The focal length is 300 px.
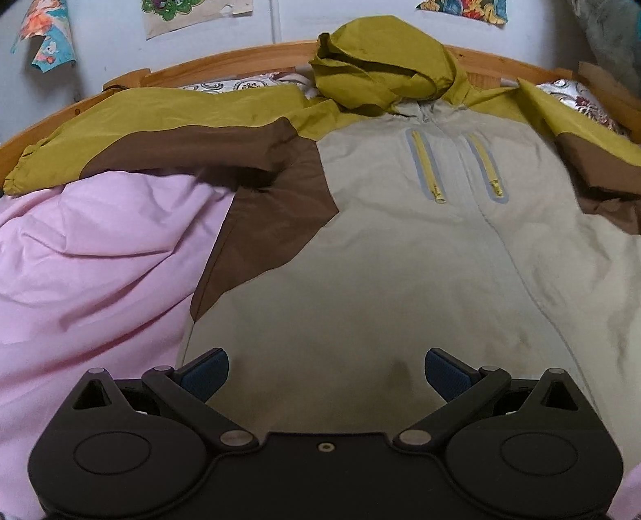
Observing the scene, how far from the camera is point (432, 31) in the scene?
51.0cm

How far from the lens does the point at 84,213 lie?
0.226 m

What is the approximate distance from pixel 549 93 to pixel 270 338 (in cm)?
67.9

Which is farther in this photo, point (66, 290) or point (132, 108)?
point (132, 108)

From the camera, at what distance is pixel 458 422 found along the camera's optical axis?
0.060m

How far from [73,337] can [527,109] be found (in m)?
0.684

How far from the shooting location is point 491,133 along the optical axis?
1.354 ft

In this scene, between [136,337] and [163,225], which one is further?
[163,225]

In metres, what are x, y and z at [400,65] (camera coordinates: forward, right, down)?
(0.430, 0.133, -0.333)

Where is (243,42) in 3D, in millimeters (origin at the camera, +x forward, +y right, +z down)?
(529, -171, -480)

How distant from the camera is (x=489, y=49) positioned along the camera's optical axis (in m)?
0.517

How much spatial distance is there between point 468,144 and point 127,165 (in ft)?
1.503

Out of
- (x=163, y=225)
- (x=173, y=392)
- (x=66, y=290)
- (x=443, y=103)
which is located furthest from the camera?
(x=443, y=103)

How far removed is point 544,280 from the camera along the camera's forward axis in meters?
0.235

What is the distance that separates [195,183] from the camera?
1.041 ft

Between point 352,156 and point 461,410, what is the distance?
384 mm

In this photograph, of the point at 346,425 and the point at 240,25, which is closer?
the point at 346,425

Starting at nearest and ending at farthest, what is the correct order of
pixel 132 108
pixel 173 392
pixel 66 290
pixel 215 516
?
pixel 215 516 < pixel 173 392 < pixel 66 290 < pixel 132 108

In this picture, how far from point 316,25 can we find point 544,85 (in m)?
0.503

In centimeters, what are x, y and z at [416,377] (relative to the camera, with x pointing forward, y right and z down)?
(17.5, 6.0, 7.3)

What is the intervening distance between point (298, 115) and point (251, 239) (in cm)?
22.3

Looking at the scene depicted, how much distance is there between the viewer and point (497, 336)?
19.7 centimetres

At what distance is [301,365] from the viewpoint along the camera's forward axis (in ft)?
0.592
